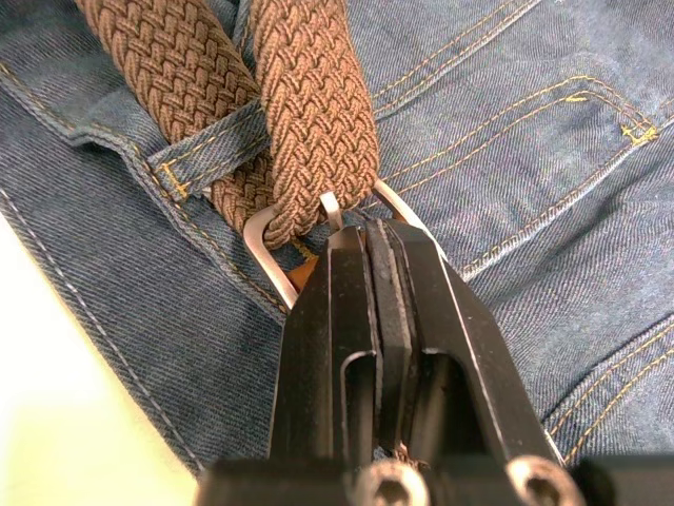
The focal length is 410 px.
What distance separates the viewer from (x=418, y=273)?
0.235ft

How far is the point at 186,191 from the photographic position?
0.110 meters

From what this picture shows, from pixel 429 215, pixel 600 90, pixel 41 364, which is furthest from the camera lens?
pixel 600 90

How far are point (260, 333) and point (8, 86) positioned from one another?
0.106 metres

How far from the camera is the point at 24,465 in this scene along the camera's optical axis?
95mm

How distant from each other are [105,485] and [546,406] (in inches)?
4.40

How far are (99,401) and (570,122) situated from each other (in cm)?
18.4

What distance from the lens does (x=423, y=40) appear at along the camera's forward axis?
16.6 cm

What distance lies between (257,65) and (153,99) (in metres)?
0.033

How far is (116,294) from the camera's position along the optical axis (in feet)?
0.354

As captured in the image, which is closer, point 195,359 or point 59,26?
point 195,359

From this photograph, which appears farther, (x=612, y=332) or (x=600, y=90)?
(x=600, y=90)

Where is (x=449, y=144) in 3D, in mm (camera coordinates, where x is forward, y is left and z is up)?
(144, -39, 37)

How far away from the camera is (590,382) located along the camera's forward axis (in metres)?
0.114

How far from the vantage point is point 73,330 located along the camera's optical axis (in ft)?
0.350

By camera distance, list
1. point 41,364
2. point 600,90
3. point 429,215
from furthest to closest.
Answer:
point 600,90 → point 429,215 → point 41,364

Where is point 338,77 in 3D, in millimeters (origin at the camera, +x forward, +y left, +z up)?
(101, 0, 42)

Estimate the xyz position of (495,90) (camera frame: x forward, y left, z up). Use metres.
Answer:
(0.159, -0.061, 0.062)

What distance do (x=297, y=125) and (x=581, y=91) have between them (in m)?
0.136

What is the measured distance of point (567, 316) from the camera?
11.7cm

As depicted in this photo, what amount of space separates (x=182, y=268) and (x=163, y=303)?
10mm

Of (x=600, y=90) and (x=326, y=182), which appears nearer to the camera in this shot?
(x=326, y=182)

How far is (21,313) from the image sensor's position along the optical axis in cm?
10.6
